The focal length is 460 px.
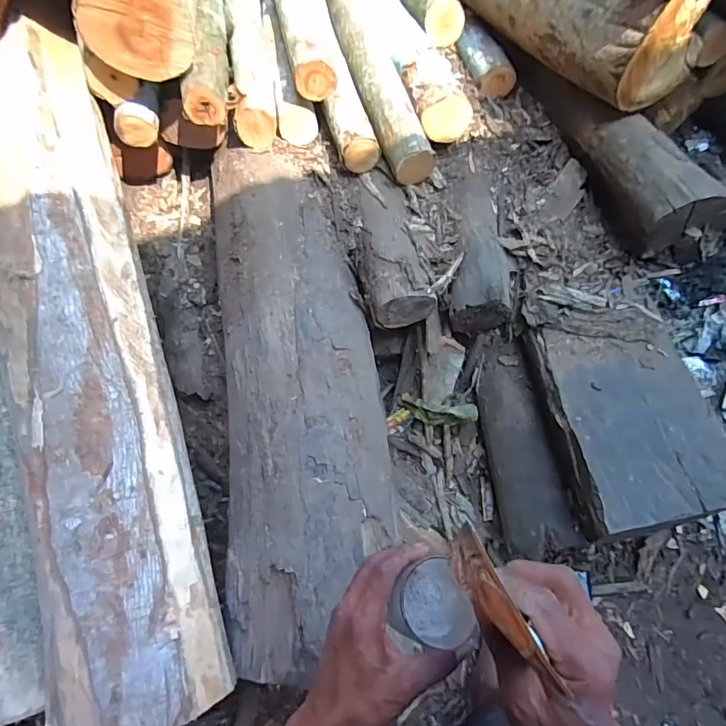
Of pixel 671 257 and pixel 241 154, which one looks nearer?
pixel 241 154

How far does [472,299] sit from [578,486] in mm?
477

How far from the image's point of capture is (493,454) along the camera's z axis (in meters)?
1.208

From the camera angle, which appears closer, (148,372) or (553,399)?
(148,372)

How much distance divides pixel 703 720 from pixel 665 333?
979mm

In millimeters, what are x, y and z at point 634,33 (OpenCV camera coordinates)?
(571, -692, 970)

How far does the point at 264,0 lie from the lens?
1.284 metres

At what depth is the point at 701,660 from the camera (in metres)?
1.186

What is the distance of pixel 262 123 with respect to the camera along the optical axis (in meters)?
1.104

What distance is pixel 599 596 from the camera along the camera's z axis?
1.235 m

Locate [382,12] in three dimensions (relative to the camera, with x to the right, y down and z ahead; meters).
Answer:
(0.053, -0.962, 1.268)

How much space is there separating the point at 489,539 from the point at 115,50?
140.1 cm

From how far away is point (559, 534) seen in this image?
1.075m

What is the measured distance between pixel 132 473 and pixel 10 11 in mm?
931

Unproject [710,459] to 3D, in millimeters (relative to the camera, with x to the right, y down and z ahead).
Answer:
(745, 206, 990)

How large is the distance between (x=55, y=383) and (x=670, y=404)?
125.2 cm

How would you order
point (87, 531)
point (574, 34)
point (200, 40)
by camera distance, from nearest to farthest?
point (87, 531) → point (200, 40) → point (574, 34)

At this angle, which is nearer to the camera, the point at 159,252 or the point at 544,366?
the point at 544,366

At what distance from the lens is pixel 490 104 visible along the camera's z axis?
132.6 cm

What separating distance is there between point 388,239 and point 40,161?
70.9 cm

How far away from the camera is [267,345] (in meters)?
0.961

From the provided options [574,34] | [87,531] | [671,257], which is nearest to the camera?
[87,531]

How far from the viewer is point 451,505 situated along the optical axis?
4.251ft
